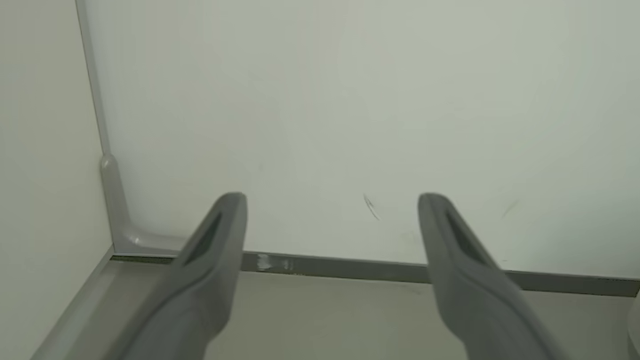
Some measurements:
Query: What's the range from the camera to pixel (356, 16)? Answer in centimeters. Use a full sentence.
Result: The camera is separated from pixel (356, 16) by 67.8 cm.
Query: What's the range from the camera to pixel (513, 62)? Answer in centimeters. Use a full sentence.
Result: The camera is separated from pixel (513, 62) by 68.3 cm.
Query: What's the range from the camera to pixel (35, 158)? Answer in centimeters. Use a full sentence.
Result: The camera is separated from pixel (35, 158) by 60.8 cm.
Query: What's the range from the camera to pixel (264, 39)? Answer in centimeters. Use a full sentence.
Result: The camera is separated from pixel (264, 39) by 70.8 cm.
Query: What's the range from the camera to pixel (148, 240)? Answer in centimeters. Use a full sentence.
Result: The camera is separated from pixel (148, 240) by 85.2 cm.
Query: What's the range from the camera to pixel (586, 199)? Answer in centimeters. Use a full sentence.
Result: The camera is separated from pixel (586, 199) by 78.3 cm.
